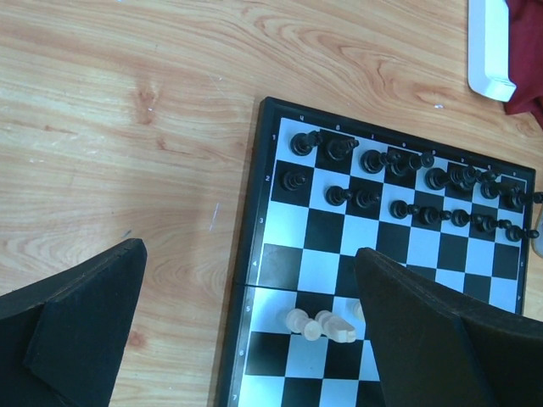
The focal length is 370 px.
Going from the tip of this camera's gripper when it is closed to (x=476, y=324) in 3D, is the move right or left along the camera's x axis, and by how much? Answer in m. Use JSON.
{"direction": "right", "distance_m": 0.050}

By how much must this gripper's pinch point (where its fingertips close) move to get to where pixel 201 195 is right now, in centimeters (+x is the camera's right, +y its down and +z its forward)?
(-4.3, -2.6, 12.3)

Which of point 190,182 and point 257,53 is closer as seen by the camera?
point 190,182

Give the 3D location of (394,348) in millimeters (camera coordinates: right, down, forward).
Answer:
(36, 43, 110)

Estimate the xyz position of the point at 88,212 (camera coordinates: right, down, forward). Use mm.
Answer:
(-126, 6, 245)

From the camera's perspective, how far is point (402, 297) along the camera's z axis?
0.104 meters

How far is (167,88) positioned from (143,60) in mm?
26

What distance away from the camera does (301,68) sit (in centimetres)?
30.6

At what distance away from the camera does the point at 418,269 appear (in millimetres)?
314

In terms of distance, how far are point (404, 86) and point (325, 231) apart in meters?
0.160

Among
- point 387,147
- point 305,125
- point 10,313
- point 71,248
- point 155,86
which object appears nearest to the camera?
point 10,313

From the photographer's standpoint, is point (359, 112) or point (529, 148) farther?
point (529, 148)

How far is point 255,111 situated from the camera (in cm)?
29.0

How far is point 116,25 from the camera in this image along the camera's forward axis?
10.13 inches

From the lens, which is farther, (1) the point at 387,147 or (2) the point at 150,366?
(1) the point at 387,147

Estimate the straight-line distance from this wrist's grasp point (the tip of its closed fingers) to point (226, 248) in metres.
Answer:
0.131

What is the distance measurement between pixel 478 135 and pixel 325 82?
0.168 m

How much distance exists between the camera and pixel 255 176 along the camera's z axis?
273 mm

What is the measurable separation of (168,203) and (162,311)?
7.8 cm

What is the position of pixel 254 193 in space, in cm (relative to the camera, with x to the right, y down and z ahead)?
(-1.3, -0.7, 27.1)

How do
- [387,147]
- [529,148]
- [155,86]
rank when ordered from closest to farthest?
[155,86]
[387,147]
[529,148]

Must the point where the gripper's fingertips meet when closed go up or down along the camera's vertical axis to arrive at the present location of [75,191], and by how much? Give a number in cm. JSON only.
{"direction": "up", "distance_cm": 2.9}

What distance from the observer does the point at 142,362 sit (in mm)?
252

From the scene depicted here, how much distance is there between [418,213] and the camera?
31.7 centimetres

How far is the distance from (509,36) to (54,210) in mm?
426

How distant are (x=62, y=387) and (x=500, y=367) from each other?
0.092 meters

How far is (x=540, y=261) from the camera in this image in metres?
0.386
